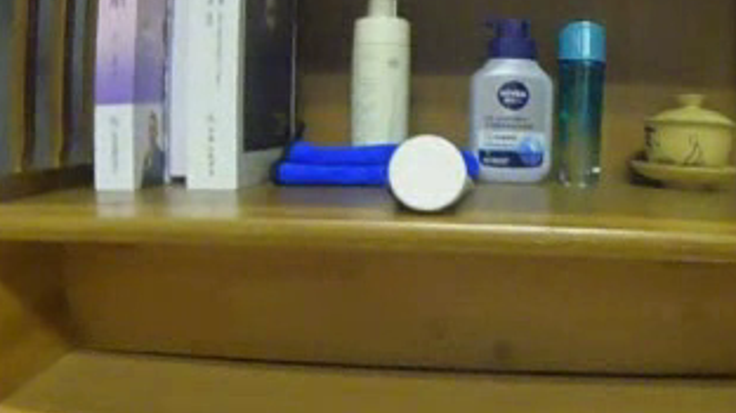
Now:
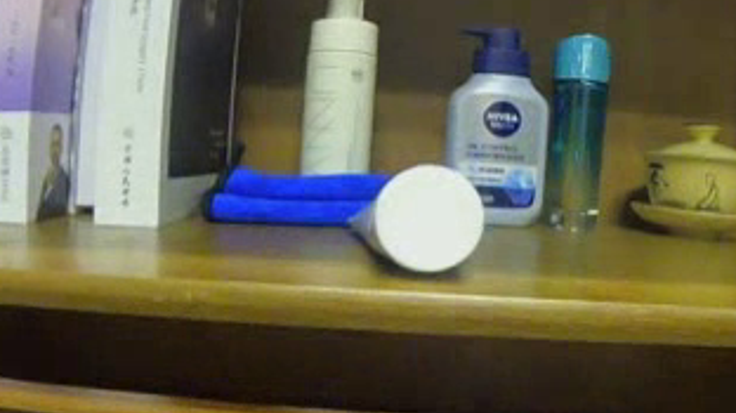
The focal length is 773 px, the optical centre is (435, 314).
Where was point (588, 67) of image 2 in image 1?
[587, 49]
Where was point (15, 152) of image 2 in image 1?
[121, 135]
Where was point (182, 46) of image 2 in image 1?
[249, 48]
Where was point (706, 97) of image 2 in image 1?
[703, 66]
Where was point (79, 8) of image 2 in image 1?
[163, 20]
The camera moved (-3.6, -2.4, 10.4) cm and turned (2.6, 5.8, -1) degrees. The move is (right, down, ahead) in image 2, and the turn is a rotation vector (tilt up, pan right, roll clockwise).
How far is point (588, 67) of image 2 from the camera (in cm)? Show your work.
Same point in image 1: (587, 49)
Lens distortion: too large to triangulate
Estimated depth ≈ 45.4 cm
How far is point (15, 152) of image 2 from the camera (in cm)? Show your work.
Same point in image 1: (121, 135)
Lens distortion: too large to triangulate
Estimated depth ≈ 33.8 cm
